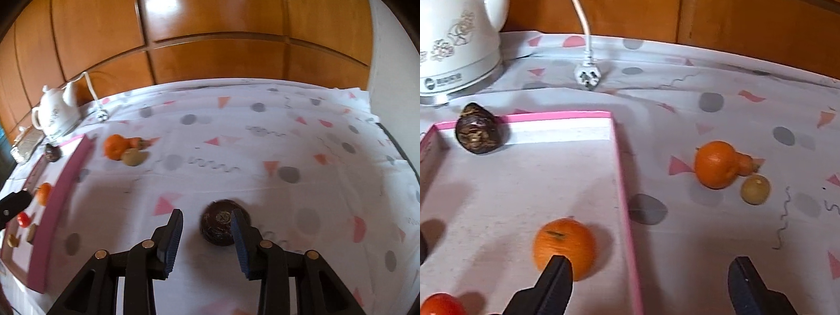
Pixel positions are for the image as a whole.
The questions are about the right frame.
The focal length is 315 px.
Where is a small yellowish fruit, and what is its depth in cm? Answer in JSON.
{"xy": [755, 190], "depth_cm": 25.1}
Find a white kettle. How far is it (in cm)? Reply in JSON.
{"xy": [448, 36], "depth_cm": 29.9}
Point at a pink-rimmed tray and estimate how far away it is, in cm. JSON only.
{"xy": [584, 179], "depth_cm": 25.5}
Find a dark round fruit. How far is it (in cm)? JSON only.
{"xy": [481, 131], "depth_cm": 25.0}
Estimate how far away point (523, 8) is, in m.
0.432
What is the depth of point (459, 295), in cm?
16.6
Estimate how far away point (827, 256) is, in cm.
22.5
